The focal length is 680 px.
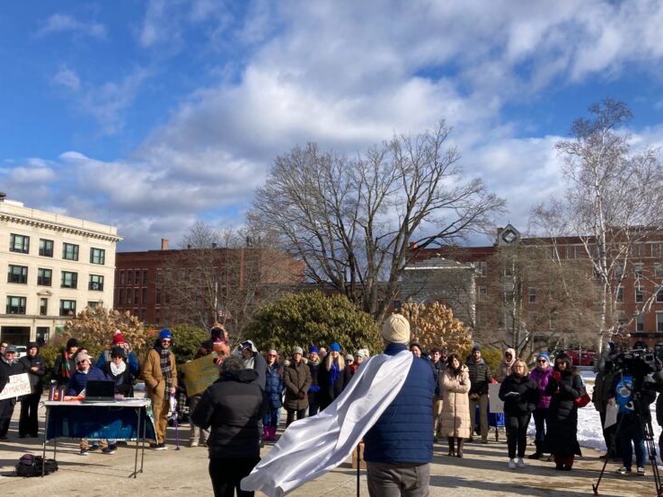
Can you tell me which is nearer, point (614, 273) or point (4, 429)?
point (4, 429)

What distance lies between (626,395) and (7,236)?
64.3m

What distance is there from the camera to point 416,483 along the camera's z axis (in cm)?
506

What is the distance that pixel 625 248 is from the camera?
32.2 m

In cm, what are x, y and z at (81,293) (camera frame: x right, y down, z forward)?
(-2634, 480, 7176)

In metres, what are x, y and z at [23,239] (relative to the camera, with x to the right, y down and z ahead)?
(-29.80, -0.81, 66.10)

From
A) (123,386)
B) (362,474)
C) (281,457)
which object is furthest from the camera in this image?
(123,386)

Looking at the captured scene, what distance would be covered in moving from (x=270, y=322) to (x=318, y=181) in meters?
18.2

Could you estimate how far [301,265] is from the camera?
57304mm

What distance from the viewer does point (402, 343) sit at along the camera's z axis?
5.26 m

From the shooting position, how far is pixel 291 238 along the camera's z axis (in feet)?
127

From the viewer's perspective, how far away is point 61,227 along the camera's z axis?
6930 cm

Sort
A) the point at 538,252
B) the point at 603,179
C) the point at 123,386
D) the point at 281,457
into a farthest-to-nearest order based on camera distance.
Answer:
the point at 538,252, the point at 603,179, the point at 123,386, the point at 281,457

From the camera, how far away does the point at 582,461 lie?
12.0 meters

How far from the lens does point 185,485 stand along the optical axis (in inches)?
350

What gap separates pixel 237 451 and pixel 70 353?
9.06m

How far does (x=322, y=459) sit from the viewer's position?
484cm

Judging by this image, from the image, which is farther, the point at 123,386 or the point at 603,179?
the point at 603,179

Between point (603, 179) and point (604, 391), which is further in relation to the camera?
point (603, 179)

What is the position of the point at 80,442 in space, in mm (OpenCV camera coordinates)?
(-4410, 3420, 11931)

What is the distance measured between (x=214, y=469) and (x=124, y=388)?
706cm

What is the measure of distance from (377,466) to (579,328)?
114 ft

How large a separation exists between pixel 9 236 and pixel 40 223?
344cm
